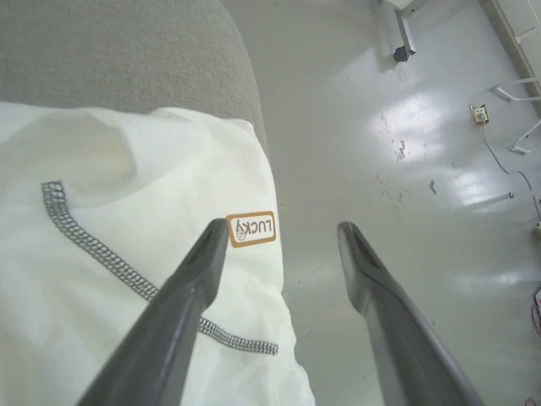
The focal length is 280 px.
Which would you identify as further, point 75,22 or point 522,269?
point 522,269

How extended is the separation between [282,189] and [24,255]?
0.60m

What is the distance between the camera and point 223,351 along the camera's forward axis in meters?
0.20

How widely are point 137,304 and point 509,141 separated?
7.564 ft

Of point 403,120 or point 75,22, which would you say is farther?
point 403,120

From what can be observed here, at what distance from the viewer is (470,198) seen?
1.28m

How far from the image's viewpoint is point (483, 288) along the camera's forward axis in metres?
1.19

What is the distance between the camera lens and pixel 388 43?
117.6 cm

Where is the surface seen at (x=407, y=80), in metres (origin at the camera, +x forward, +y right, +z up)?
(1.195, 0.598, 0.531)

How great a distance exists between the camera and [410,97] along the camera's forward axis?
1.18m

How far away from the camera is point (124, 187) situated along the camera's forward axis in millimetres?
167

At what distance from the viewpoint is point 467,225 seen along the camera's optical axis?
1.22 meters

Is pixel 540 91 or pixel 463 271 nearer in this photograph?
pixel 463 271

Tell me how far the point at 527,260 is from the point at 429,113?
107.7 cm

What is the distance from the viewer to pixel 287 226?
2.297 feet

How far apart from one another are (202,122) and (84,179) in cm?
9.4

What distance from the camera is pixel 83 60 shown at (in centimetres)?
17.4

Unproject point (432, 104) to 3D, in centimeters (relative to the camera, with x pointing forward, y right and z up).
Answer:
(127.5, 75.4, 46.0)

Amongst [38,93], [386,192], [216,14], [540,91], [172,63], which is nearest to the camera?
[38,93]

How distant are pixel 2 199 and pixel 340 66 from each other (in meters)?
1.02

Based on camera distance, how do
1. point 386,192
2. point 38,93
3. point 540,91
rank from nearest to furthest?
1. point 38,93
2. point 386,192
3. point 540,91

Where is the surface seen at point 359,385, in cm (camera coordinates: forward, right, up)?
(72.3, 23.5, -48.2)

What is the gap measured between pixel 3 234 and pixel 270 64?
30.76 inches
